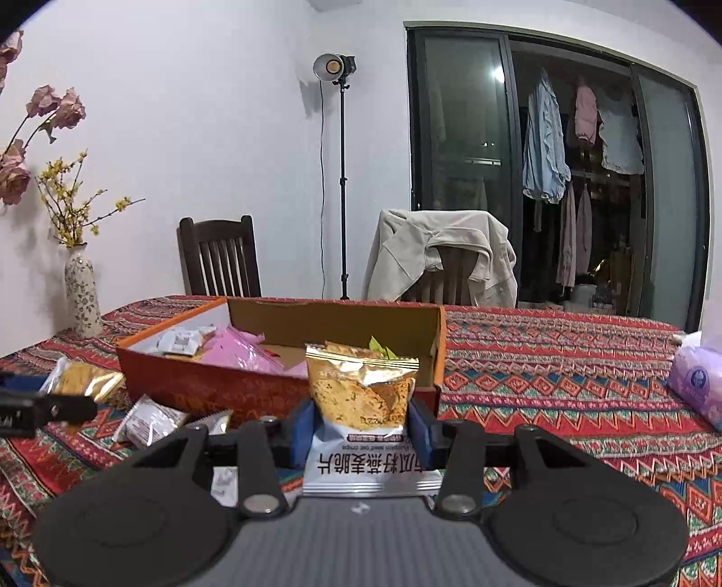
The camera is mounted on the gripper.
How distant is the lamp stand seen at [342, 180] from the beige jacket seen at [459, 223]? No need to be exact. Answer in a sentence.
My estimate is 91 cm.
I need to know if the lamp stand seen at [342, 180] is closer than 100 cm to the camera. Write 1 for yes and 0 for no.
0
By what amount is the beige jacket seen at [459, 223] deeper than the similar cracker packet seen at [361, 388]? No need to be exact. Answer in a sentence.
The beige jacket seen at [459, 223] sits 102 cm further back.
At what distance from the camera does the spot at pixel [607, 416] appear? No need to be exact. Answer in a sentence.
It's about 27 cm away.
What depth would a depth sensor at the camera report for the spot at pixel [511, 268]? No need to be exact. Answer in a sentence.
That's 113 cm.
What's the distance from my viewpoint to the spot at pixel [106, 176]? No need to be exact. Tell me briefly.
Approximately 61 cm.
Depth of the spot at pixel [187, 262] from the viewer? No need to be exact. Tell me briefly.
Looks like 94 cm.
